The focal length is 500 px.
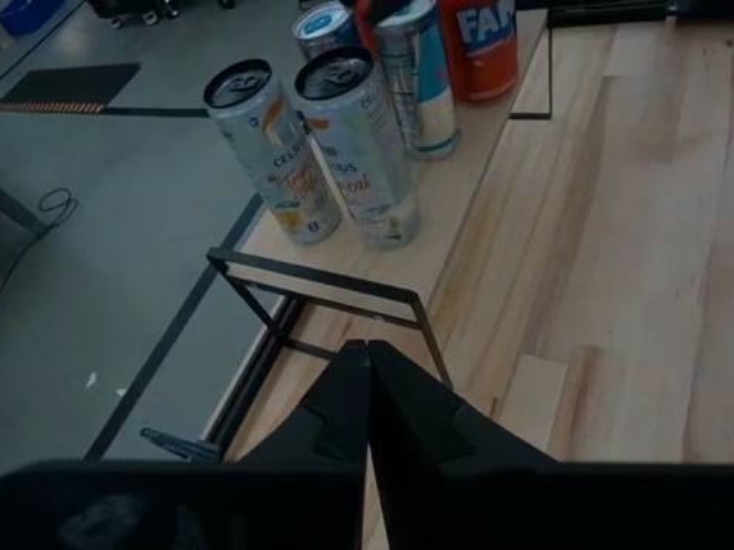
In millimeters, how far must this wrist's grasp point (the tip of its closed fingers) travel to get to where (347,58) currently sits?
264

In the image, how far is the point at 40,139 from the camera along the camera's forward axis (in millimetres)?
3008

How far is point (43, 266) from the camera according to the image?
7.269ft

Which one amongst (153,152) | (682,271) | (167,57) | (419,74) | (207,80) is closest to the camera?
(419,74)

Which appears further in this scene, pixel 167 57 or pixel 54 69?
pixel 54 69

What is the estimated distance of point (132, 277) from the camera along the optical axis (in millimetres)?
1989

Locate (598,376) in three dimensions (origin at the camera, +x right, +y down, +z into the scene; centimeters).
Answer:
(20.6, 9.1, 46.0)

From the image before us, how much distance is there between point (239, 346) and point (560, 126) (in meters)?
1.261

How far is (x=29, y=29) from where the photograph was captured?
13.873 ft

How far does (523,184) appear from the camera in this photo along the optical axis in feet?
2.009

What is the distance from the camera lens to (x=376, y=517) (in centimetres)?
44.0

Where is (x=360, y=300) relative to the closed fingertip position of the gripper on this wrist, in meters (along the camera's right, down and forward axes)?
(-0.007, -0.001, 0.264)

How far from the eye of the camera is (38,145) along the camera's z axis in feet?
9.708

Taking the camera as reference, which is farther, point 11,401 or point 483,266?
point 11,401

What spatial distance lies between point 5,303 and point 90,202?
0.629 meters

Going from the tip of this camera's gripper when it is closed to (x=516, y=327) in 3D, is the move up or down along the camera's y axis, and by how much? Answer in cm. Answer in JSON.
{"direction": "down", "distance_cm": 3.3}

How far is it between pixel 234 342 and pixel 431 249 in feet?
4.442

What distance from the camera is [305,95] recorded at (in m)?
0.311

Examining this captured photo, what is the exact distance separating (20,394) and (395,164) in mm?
2053

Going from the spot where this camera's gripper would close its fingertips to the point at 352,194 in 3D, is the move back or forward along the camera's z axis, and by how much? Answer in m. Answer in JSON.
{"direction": "forward", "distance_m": 0.248}

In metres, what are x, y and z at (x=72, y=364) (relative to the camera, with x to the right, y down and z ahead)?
(-1.129, 0.343, 1.795)

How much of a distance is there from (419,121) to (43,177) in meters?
3.009

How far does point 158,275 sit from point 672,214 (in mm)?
1832

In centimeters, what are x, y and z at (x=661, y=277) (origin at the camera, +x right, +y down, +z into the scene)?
(28.2, 0.2, 49.9)

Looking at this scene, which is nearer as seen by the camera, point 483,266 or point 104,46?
point 483,266

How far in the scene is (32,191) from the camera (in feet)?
8.688

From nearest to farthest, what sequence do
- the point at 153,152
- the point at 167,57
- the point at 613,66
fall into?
1. the point at 613,66
2. the point at 153,152
3. the point at 167,57
